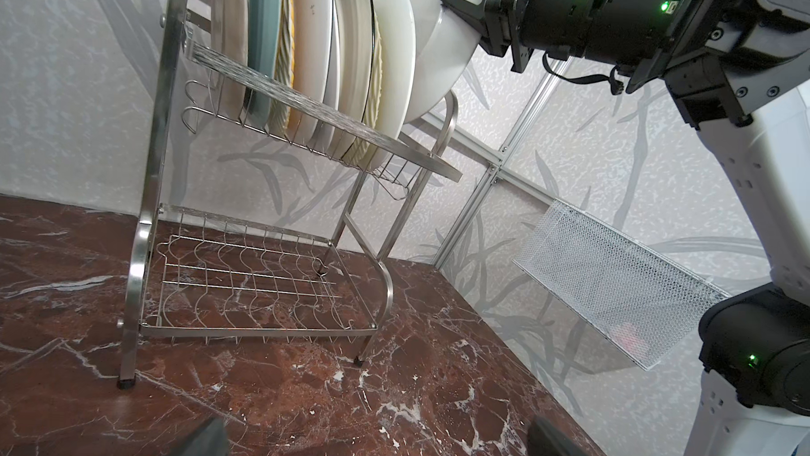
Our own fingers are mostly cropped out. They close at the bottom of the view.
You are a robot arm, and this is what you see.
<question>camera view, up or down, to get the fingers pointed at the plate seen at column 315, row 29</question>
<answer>up</answer>
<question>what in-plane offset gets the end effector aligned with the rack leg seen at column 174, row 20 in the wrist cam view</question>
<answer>6.0 in left, 5.5 in up</answer>
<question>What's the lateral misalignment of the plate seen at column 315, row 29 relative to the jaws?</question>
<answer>1.9 in left</answer>
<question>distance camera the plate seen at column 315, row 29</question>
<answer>approx. 9.9 in</answer>
